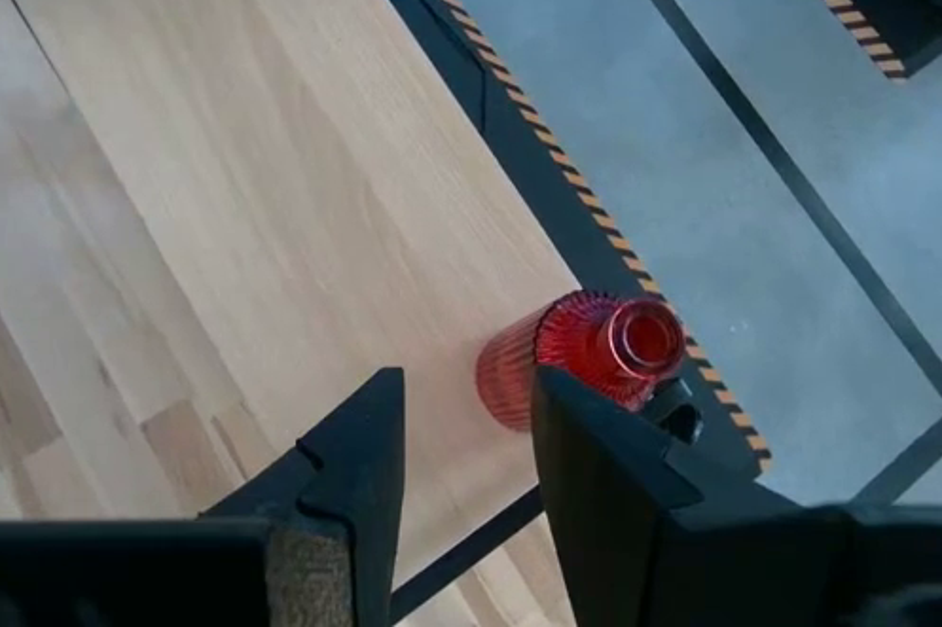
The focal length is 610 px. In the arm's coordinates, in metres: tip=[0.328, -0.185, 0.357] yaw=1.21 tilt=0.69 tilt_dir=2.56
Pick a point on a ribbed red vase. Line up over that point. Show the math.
Ribbed red vase: pixel (611, 340)
Where the gripper would land: (342, 458)
Gap right in the image ≈ 0.079 m
Gap up in the image ≈ 0.034 m
Image right, in the arm's axes = (cos(yaw), sin(yaw)) = (cos(1.21), sin(1.21)) = (0.353, 0.936)
Image up, in the arm's axes = (-sin(yaw), cos(yaw)) = (-0.936, 0.353)
Move = gap right × image right + gap up × image up = 0.079 × (0.353, 0.936) + 0.034 × (-0.936, 0.353) = (-0.004, 0.086) m
New position = tip + move = (0.328, -0.185) + (-0.004, 0.086) = (0.324, -0.099) m
Length of the move = √((-0.004)² + 0.086²) = 0.086 m
Lined up already (within 0.02 m)? 0.086 ≥ 0.02, so no
